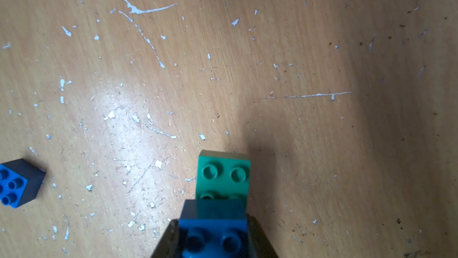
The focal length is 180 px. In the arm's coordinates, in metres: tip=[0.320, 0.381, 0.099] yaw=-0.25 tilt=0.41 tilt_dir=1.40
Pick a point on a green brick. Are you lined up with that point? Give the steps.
Green brick: pixel (222, 175)
Spot straight below the gripper: (206, 229)
Gap right in the image ≈ 0.008 m
Gap up in the image ≈ 0.022 m
Image right, in the arm's axes = (cos(yaw), sin(yaw)) = (cos(-0.25), sin(-0.25)) = (0.969, -0.247)
Image up, in the arm's axes = (-sin(yaw), cos(yaw)) = (0.247, 0.969)
Move = gap right × image right + gap up × image up = 0.008 × (0.969, -0.247) + 0.022 × (0.247, 0.969) = (0.013, 0.019) m
New position = tip + move = (0.320, 0.381) + (0.013, 0.019) = (0.333, 0.400) m
Distance to move = √(0.013² + 0.019²) = 0.023 m
Lined up (within 0.02 m)? 0.023 ≥ 0.02, so no
